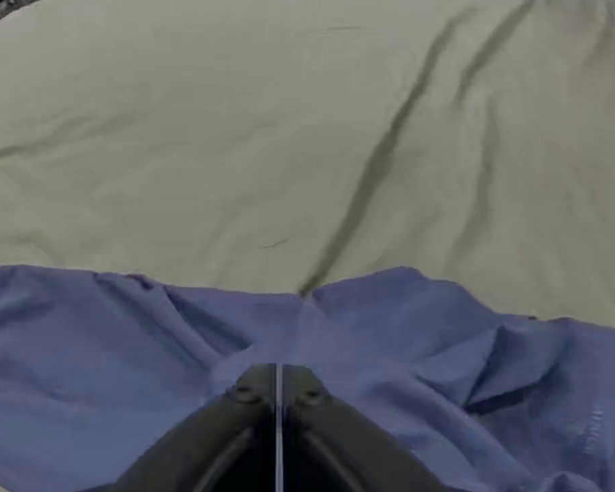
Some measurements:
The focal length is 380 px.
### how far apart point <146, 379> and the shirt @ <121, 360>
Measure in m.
~0.023 m

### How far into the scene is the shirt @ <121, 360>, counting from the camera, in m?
~0.218 m

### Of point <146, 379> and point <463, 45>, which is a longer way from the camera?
Point <463, 45>

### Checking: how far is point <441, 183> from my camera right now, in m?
~0.300 m

